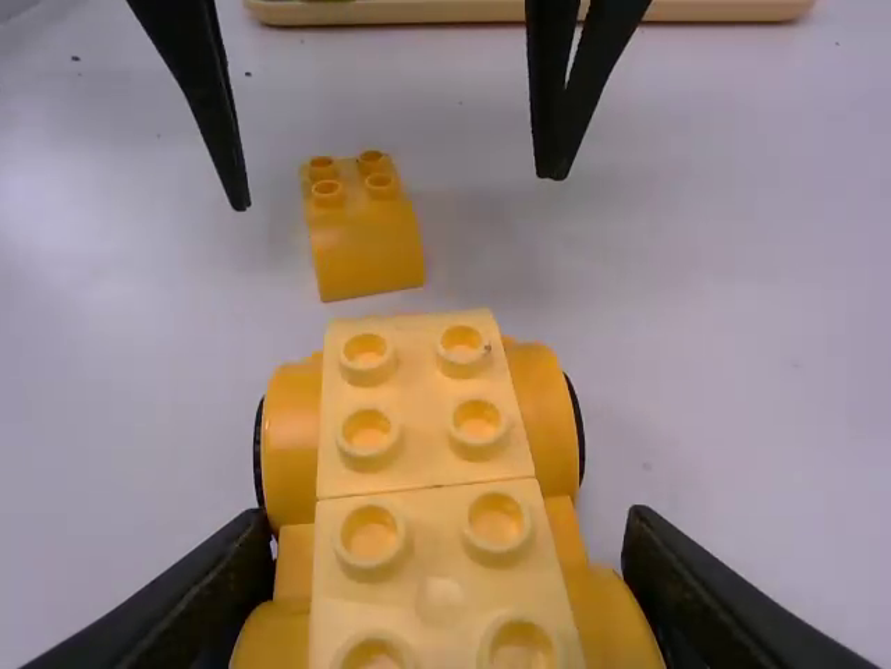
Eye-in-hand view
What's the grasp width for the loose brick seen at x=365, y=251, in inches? 1.2 in.
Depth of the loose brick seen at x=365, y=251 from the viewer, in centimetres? 15.9 cm.
